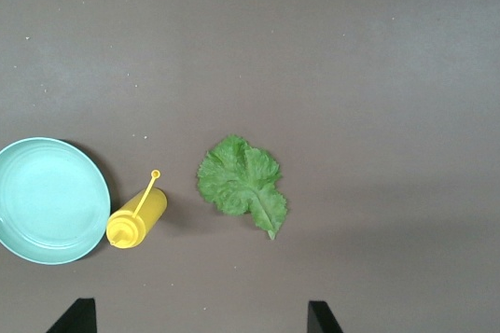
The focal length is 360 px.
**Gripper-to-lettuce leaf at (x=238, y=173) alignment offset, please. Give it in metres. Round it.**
right: 0.03, then up: 0.02

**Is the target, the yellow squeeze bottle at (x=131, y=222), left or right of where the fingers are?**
left

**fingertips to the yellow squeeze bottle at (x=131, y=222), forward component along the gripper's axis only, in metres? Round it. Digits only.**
0.25

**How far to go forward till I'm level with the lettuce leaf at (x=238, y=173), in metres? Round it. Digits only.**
0.38

